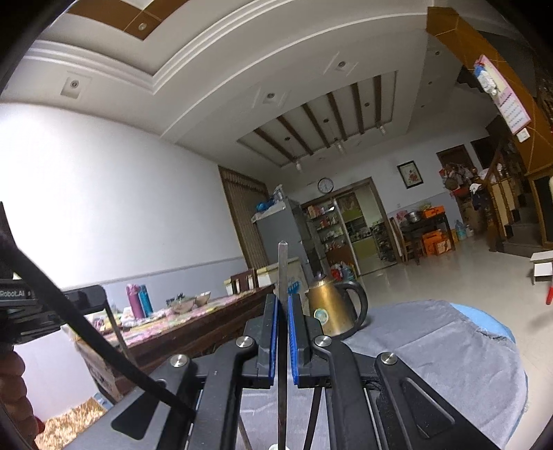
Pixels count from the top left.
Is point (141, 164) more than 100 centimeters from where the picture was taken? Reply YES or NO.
YES
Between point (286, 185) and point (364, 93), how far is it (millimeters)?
It comes to 2889 millimeters.
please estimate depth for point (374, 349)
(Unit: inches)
The camera is 18.6 inches from point (374, 349).
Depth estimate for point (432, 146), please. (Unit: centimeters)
It's roughly 363.5 centimeters from the lens.
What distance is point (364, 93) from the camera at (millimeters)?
Depth: 2436 millimeters.
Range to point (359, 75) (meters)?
Roughly 1.889 meters from the viewpoint.
